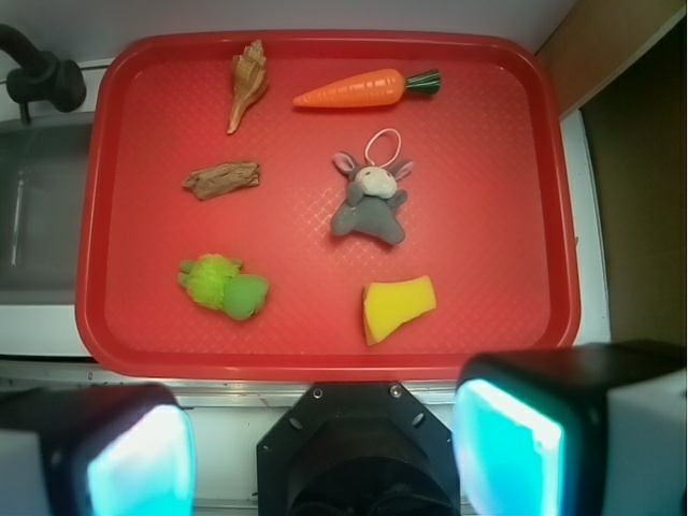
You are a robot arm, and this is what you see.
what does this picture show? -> a red tray with a handful of small items spread out on it, seen from above with gripper parts along the bottom edge.
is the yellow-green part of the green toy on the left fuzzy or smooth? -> fuzzy
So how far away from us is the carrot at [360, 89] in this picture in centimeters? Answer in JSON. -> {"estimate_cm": 29.5}
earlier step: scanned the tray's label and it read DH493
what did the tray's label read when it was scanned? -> it read DH493
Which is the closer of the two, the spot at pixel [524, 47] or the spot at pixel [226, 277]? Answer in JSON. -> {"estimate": "spot at pixel [226, 277]"}
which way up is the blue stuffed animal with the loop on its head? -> it's grey, not blue, and its head is toward the top
